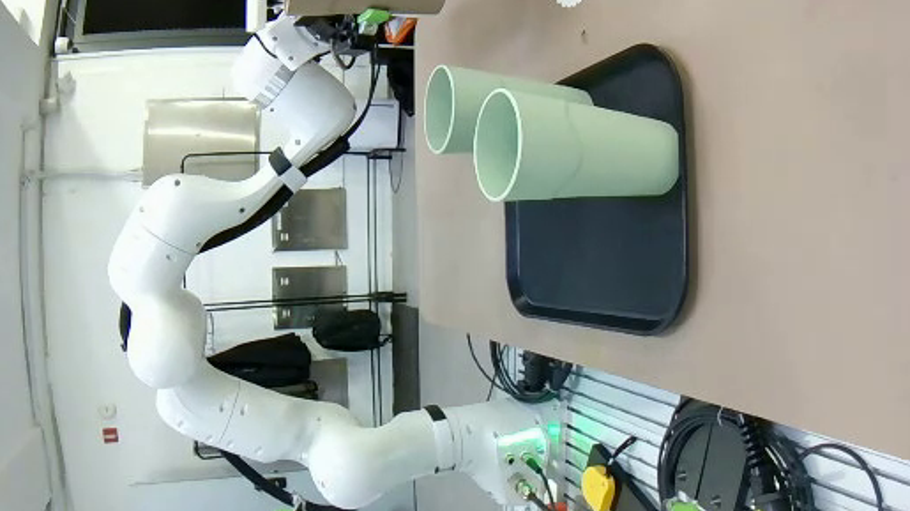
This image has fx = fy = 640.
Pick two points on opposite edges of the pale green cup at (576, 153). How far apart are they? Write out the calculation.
Actual size ≈ 7.3 cm
Endpoints: (576, 103), (576, 197)
Apparent size = 197 − 103 = 94 px
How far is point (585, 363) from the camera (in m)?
0.68
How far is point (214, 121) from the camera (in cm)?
389.7
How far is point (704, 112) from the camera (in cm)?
47.3
